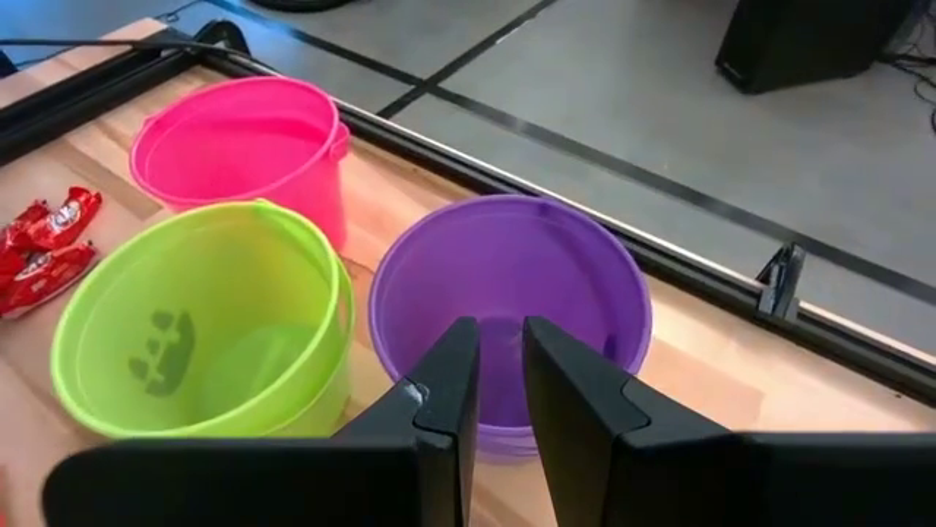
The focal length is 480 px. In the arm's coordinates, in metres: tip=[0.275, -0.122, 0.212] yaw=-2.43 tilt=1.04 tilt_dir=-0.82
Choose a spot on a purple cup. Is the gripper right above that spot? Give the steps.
Purple cup: at (505, 258)
Where the gripper would land: below the image
Error right in the image ≈ 0.007 m
Error up in the image ≈ 0.154 m
Image right, in the arm's axes = (cos(yaw), sin(yaw)) = (cos(-2.43), sin(-2.43)) = (-0.757, -0.653)
Image up, in the arm's axes = (-sin(yaw), cos(yaw)) = (0.653, -0.757)
Move = error right * image right + error up * image up = 0.007 * (-0.757, -0.653) + 0.154 * (0.653, -0.757) = (0.095, -0.121) m
Target = tip + move = (0.275, -0.122) + (0.095, -0.121) = (0.370, -0.243) m
Distance to move = sqrt(0.095^2 + (-0.121)^2) = 0.154 m
Lined up (within 0.02 m)? 0.154 >= 0.02, so no
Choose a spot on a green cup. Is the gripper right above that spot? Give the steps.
Green cup: at (202, 334)
Where the gripper would land: below the image
Error right in the image ≈ -0.211 m
Error up in the image ≈ 0.120 m
Image right, in the arm's axes = (cos(yaw), sin(yaw)) = (cos(-2.43), sin(-2.43)) = (-0.757, -0.653)
Image up, in the arm's axes = (-sin(yaw), cos(yaw)) = (0.653, -0.757)
Move = error right * image right + error up * image up = -0.211 * (-0.757, -0.653) + 0.120 * (0.653, -0.757) = (0.238, 0.047) m
Target = tip + move = (0.275, -0.122) + (0.238, 0.047) = (0.513, -0.075) m
Distance to move = sqrt(0.238^2 + 0.047^2) = 0.243 m
Lined up (within 0.02 m)? 0.243 >= 0.02, so no
